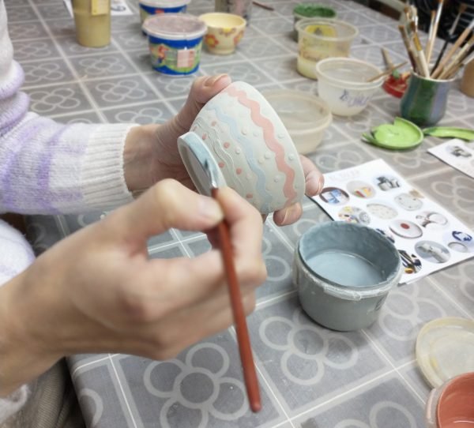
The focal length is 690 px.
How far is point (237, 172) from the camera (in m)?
0.561
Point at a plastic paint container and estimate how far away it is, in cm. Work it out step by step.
Location: (344, 274)
Opposite edges: (339, 330), (350, 223)
Size in pixels = sqrt((350 - 339)^2 + (330 - 223)^2) = 108 px
True size: about 10.3 cm
Distance = focal length * true size / size in pixels = 690 * 10.3 / 108 = 65.8 cm
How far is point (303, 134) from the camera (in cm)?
83.5
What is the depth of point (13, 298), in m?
0.465
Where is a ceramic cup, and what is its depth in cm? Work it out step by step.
Location: (244, 149)
Opposite edges: (203, 108), (296, 201)
Size in pixels = sqrt((296 - 203)^2 + (201 - 108)^2) = 132 px
True size: about 10.8 cm
Distance = focal length * true size / size in pixels = 690 * 10.8 / 132 = 56.5 cm
